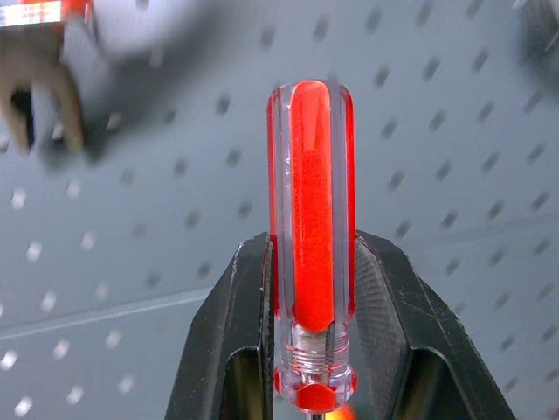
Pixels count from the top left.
How far back from the lens is the spot at pixel (410, 269)? No need to be exact.
The spot at pixel (410, 269) has a depth from the camera of 8 cm.
Depth of the spot at pixel (181, 178) from the viewer? No need to be exact.
Relative to the camera, the spot at pixel (181, 178) sits at a depth of 15 cm.
Give the depth of the spot at pixel (297, 350) relative to the camera. No need to be exact.
Measured from the camera, the spot at pixel (297, 350) is 9 cm away.
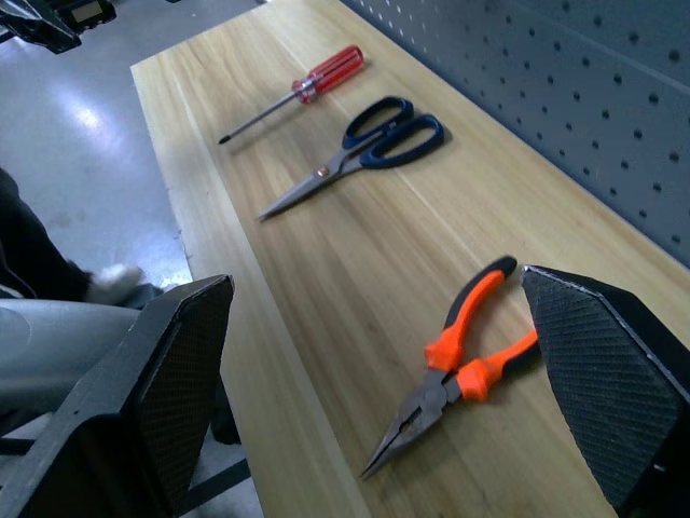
How far back from the lens is the spot at pixel (376, 53)? No need to be exact.
The spot at pixel (376, 53) has a depth from the camera of 46 cm.
Depth of the spot at pixel (268, 300) from the viewer? No need to be exact.
Relative to the camera, the spot at pixel (268, 300) sits at a depth of 31 cm.
Give the depth of the spot at pixel (398, 256) relative to the camera. No need to be exact.
Measured from the camera, the spot at pixel (398, 256) is 30 cm away.
